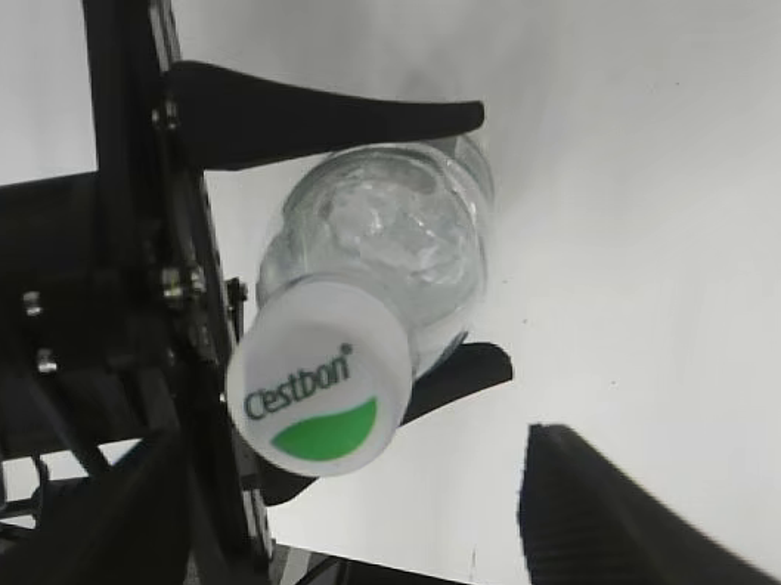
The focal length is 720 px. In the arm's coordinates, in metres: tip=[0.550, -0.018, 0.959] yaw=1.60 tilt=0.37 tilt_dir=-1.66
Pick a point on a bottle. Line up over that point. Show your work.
Bottle: at (390, 238)
Spot straight below the gripper: (368, 461)
Error right in the image: about -0.014 m (as if seen from straight overhead; perspective puts the point's pixel right of the landing spot)
Error up in the image: about 0.025 m
Image right, in the arm's axes = (cos(yaw), sin(yaw)) = (cos(1.60), sin(1.60)) = (-0.029, 1.000)
Image up, in the arm's axes = (-sin(yaw), cos(yaw)) = (-1.000, -0.029)
Move = error right * image right + error up * image up = -0.014 * (-0.029, 1.000) + 0.025 * (-1.000, -0.029) = (-0.025, -0.015) m
New position = tip + move = (0.550, -0.018) + (-0.025, -0.015) = (0.525, -0.033) m
Distance to move = sqrt((-0.025)^2 + (-0.015)^2) = 0.029 m
Already lined up (within 0.02 m)? 0.029 >= 0.02, so no
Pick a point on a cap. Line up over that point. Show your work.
Cap: at (319, 396)
Spot straight below the gripper: (368, 461)
Error right in the image: about -0.008 m
Error up in the image: about 0.013 m
Image right, in the arm's axes = (cos(yaw), sin(yaw)) = (cos(1.60), sin(1.60)) = (-0.029, 1.000)
Image up, in the arm's axes = (-sin(yaw), cos(yaw)) = (-1.000, -0.029)
Move = error right * image right + error up * image up = -0.008 * (-0.029, 1.000) + 0.013 * (-1.000, -0.029) = (-0.013, -0.008) m
New position = tip + move = (0.550, -0.018) + (-0.013, -0.008) = (0.537, -0.026) m
Distance to move = sqrt((-0.013)^2 + (-0.008)^2) = 0.015 m
Already lined up (within 0.02 m)? 0.015 < 0.02, so yes
